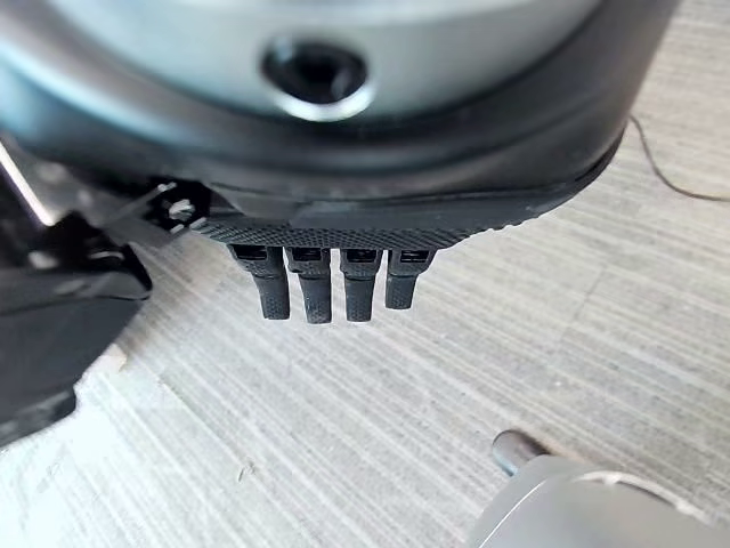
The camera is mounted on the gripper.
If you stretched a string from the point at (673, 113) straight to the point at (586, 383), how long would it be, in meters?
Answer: Straight line: 0.467 meters.
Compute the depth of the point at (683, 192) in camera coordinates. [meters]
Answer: I'd estimate 0.539 meters.
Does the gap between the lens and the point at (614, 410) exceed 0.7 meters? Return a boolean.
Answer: false
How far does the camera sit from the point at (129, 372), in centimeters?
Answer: Around 104.8 centimeters.
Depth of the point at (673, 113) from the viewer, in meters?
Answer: Around 0.563 meters.
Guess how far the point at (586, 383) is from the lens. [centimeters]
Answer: 54.0 centimeters or so.
